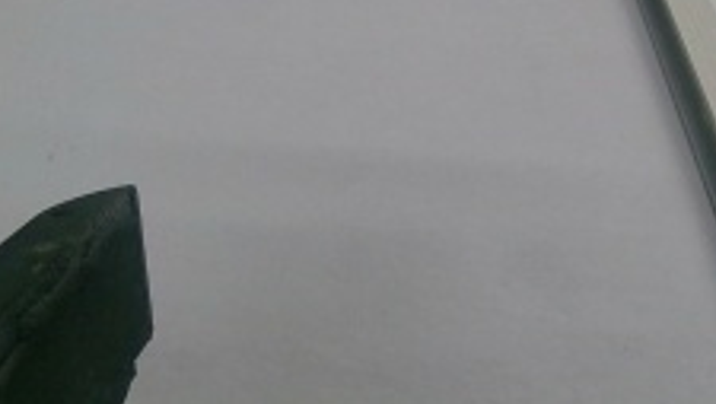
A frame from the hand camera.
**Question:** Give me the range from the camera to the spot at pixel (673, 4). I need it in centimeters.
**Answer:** 22.4 centimeters

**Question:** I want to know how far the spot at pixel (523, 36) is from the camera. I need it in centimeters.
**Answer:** 22.4 centimeters

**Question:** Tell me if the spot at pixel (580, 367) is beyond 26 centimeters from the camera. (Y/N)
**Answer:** N

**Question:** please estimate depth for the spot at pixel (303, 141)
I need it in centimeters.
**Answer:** 19.0 centimeters

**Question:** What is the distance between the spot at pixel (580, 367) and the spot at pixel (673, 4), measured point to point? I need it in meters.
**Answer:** 0.135 meters

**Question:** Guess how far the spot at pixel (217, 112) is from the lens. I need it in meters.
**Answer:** 0.194 meters

